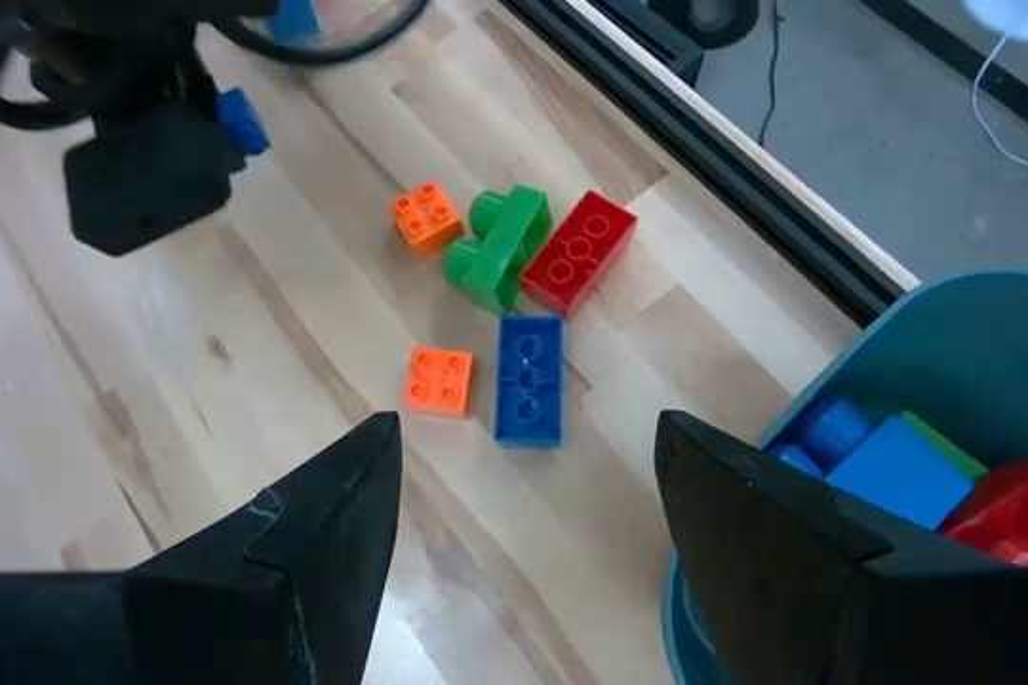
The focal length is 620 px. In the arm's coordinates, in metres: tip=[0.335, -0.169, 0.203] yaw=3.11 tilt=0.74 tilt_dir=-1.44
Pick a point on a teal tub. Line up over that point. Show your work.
Teal tub: pixel (909, 362)
Where the gripper would land: (568, 529)
Gap right in the image ≈ 0.138 m
Gap up in the image ≈ 0.057 m
Image right, in the arm's axes = (cos(yaw), sin(yaw)) = (cos(3.11), sin(3.11)) = (-1.000, 0.032)
Image up, in the arm's axes = (-sin(yaw), cos(yaw)) = (-0.032, -1.000)
Move = gap right × image right + gap up × image up = 0.138 × (-1.000, 0.032) + 0.057 × (-0.032, -1.000) = (-0.140, -0.053) m
Goal = tip + move = (0.335, -0.169) + (-0.140, -0.053) = (0.195, -0.222) m
Length of the move = √((-0.140)² + (-0.053)²) = 0.150 m
Lined up before moving (within 0.02 m)? 0.150 ≥ 0.02, so no
